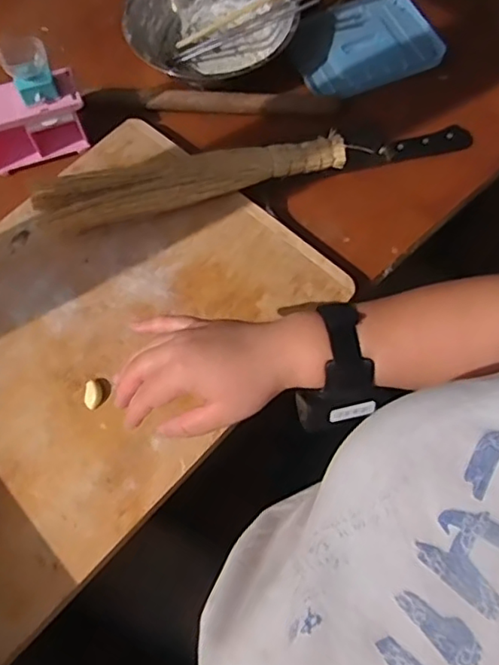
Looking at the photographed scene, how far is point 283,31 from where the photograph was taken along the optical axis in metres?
0.84

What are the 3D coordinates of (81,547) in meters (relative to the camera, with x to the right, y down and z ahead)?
(-0.160, 0.204, 0.574)

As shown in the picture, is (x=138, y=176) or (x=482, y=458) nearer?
(x=482, y=458)

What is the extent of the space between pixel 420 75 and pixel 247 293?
0.41 m

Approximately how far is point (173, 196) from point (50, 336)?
0.21m

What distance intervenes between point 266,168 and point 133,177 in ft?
0.50

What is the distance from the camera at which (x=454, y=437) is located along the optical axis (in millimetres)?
291

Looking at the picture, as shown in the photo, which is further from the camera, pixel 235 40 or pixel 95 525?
pixel 235 40

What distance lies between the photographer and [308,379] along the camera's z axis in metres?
0.44

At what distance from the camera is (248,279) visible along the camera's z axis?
2.261ft

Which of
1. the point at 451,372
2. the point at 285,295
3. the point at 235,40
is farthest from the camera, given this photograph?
the point at 235,40

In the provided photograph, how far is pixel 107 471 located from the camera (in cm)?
59.8

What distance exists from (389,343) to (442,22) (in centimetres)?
65.0

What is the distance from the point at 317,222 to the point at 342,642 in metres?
0.55

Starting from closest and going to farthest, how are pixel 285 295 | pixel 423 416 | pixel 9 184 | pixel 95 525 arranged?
1. pixel 423 416
2. pixel 95 525
3. pixel 285 295
4. pixel 9 184

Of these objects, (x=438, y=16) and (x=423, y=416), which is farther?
(x=438, y=16)

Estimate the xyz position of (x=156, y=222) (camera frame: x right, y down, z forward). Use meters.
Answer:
(-0.110, -0.130, 0.707)

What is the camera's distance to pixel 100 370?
0.64 metres

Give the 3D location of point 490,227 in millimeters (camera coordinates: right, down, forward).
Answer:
(564, -245, 1402)

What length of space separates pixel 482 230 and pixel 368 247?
0.80 m

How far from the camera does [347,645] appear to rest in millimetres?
252

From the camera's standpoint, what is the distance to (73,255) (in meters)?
0.69

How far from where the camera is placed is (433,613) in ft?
0.78
